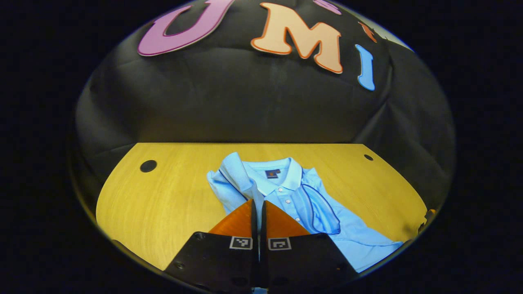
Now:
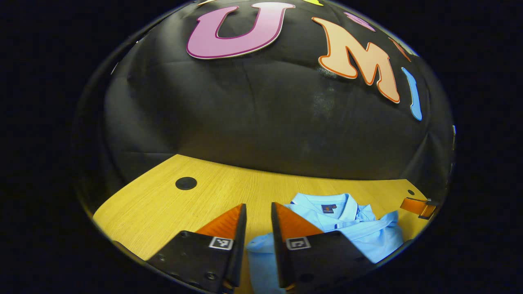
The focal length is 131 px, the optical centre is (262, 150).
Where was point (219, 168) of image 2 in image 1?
[174, 149]
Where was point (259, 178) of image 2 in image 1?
[208, 151]
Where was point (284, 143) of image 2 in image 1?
[224, 118]
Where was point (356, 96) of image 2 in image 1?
[289, 69]
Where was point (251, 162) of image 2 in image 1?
[200, 138]
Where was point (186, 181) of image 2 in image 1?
[148, 164]
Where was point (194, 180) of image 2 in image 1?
[154, 162]
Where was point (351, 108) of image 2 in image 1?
[286, 81]
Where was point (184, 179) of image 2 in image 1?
[146, 163]
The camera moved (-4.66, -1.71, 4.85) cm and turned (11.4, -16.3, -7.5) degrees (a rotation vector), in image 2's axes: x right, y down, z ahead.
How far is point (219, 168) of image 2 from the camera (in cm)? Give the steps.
In image 1: (174, 149)
Lens distortion: too large to triangulate
Depth ≈ 34.4 cm
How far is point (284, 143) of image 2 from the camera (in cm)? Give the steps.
In image 1: (224, 118)
Lens distortion: too large to triangulate
Depth ≈ 32.0 cm
